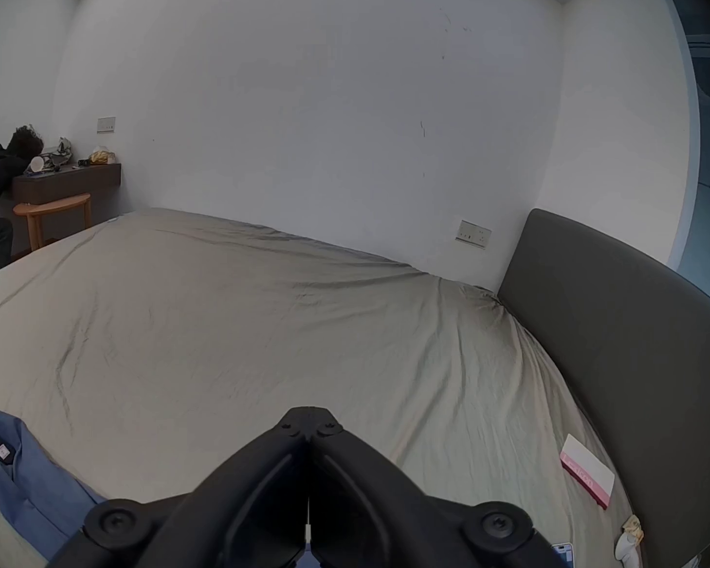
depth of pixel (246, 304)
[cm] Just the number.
69

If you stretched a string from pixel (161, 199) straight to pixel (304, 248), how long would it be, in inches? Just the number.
36

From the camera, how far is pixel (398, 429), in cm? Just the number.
47

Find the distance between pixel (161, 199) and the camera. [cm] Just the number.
124

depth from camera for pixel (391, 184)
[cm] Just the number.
123

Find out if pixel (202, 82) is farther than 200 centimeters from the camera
no

